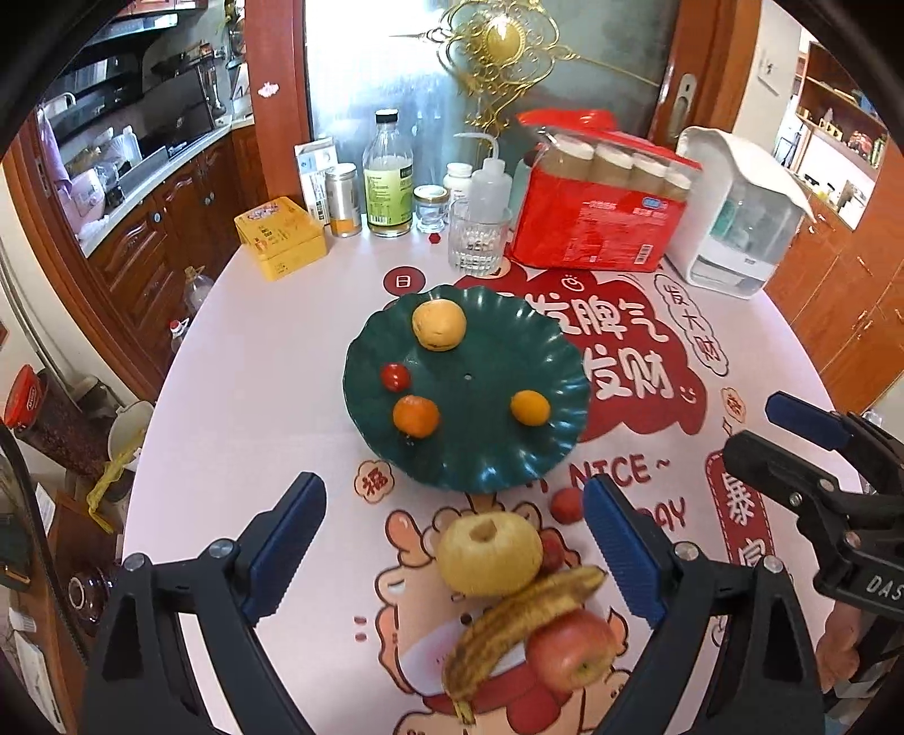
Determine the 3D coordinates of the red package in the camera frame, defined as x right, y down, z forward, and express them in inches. [6.5, -8.5, 16.2]
